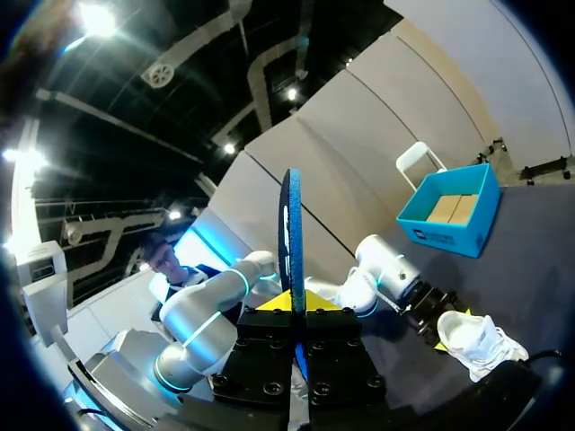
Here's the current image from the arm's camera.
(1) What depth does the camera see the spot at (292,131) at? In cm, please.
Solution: Roughly 175 cm.
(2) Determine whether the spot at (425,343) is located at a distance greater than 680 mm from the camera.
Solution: no
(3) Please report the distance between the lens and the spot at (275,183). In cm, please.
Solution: The camera is 162 cm from the spot at (275,183).
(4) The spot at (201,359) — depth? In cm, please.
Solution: 26 cm from the camera.
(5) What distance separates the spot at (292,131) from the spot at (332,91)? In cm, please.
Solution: Approximately 65 cm.
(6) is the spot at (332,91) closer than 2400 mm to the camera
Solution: yes
